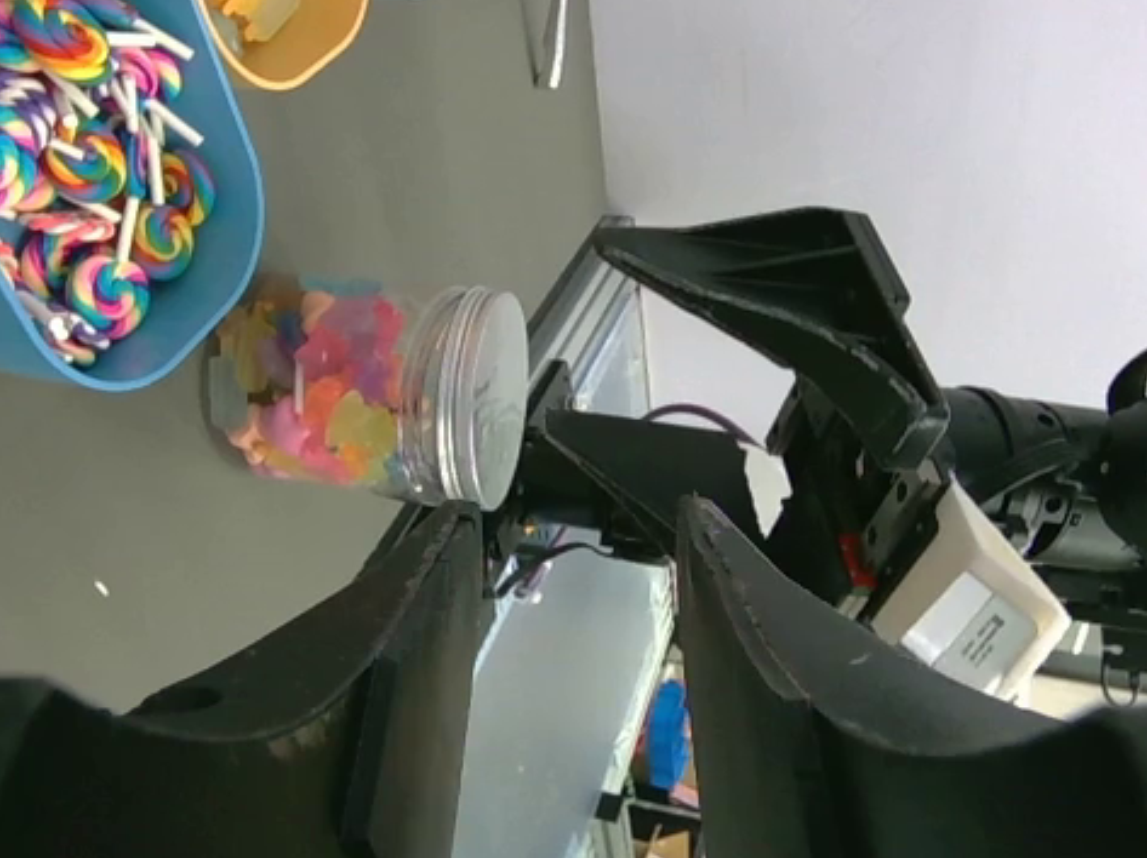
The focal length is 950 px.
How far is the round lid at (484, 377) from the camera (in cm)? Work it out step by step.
Real size ~ 8.1 cm
Endpoints: (484, 292), (484, 507)
Apparent size = 507 - 292 = 215 px
Distance from the camera = focal length * real size / apparent size = 950 * 8.1 / 215 = 35.8 cm
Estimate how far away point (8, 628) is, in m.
0.288
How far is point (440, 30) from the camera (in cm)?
50.0
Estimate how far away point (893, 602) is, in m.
0.261
